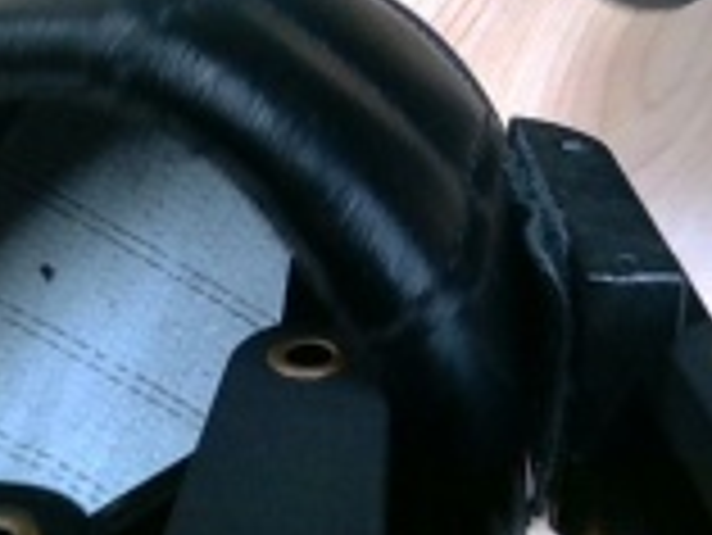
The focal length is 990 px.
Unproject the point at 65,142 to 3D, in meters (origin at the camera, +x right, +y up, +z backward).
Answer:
(-0.058, 0.025, -0.194)

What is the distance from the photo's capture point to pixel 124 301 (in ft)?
0.659

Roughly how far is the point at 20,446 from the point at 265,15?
13.9 cm

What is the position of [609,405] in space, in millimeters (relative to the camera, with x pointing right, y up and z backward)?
(21, -11, -80)

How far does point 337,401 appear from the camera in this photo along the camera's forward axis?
0.235 ft

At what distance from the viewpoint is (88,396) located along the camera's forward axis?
200 millimetres

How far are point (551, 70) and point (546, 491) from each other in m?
0.166

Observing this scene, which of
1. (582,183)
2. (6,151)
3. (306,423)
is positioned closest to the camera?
(306,423)

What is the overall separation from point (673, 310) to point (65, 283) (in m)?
0.147

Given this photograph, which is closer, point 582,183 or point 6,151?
point 582,183

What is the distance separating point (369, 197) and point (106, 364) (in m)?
0.136

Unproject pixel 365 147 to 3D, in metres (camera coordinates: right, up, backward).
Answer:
(0.001, 0.010, -0.079)

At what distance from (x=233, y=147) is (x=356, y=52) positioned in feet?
0.058

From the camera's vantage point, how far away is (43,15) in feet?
0.273

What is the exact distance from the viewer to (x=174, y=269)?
7.94 inches

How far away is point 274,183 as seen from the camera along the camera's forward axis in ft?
0.255

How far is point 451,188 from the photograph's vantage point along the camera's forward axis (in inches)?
3.27

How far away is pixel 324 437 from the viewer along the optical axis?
68 mm

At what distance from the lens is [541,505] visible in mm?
85

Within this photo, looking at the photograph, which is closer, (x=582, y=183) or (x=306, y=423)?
(x=306, y=423)

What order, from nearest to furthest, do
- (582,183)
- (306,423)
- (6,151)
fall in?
(306,423), (582,183), (6,151)

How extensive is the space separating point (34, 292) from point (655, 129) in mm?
148

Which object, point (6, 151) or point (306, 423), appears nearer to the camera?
point (306, 423)
